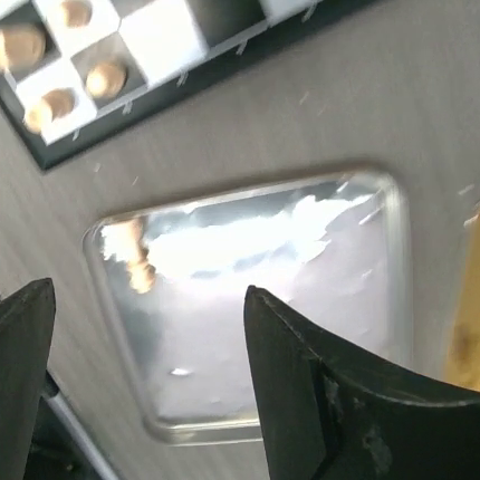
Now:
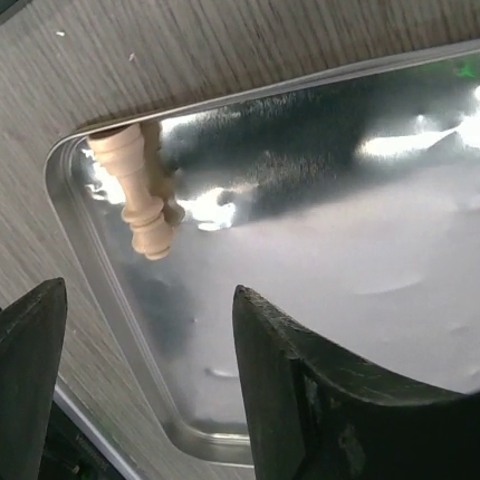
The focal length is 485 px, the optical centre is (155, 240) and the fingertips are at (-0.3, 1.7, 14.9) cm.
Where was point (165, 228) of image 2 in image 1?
[149, 275]
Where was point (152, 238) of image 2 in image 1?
[141, 280]
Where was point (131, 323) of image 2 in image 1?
[121, 340]
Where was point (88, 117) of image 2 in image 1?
[106, 211]
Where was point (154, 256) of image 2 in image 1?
[142, 290]
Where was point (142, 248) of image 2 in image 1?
[135, 286]
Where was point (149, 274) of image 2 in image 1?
[136, 304]
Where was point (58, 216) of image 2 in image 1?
[84, 269]
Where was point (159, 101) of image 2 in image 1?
[149, 202]
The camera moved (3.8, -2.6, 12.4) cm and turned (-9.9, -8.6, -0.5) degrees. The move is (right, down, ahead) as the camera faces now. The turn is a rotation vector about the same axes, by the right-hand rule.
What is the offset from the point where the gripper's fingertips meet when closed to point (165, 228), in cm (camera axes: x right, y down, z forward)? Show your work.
Match in image 1: (149, 275)
Lens distortion: small
With the camera's turn undone = (149, 275) rotated by (9.9, 8.6, 0.5) degrees = (223, 191)
Parallax in x = 223 - 165 = 58 px
Pixels from centre = 223 - 155 = 68 px
Depth = (focal length × move right - pixels from centre × move ahead) / parallax = (485 × 3.8 - 68 × 12.4) / 58 = (1843 - 843.2) / 58 = 999.8 / 58 = 17.2 cm
Right of the camera = (x - centre x) × depth / focal length = (165 - 155) × 17.2 / 485 = 0.4 cm
Down from the camera = (y - centre y) × depth / focal length = (228 - 240) × 17.2 / 485 = -0.4 cm
Offset = (right, down, depth) - fingertips = (0.4, -0.4, 17.2) - (-0.3, 1.7, 14.9) = (0.7, -2.1, 2.3) cm
Would closing now pinch that exact spot? no
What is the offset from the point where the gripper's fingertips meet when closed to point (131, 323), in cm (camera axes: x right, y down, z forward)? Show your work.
Match in image 1: (121, 340)
Lens distortion: small
With the camera's turn undone = (121, 340) rotated by (9.9, 8.6, 0.5) degrees = (194, 255)
Parallax in y = 255 - 323 = -68 px
Pixels from centre = 255 - 240 = 15 px
Depth = (focal length × move down - pixels from centre × move ahead) / parallax = (485 × (-2.6) - 15 × 12.4) / (-68) = (-1261 - 186) / (-68) = -1447 / (-68) = 21.3 cm
Right of the camera = (x - centre x) × depth / focal length = (131 - 155) × 21.3 / 485 = -1.1 cm
Down from the camera = (y - centre y) × depth / focal length = (323 - 240) × 21.3 / 485 = 3.6 cm
Offset = (right, down, depth) - fingertips = (-1.1, 3.6, 21.3) - (-0.3, 1.7, 14.9) = (-0.8, 1.9, 6.4) cm
Would closing now pinch that exact spot? no
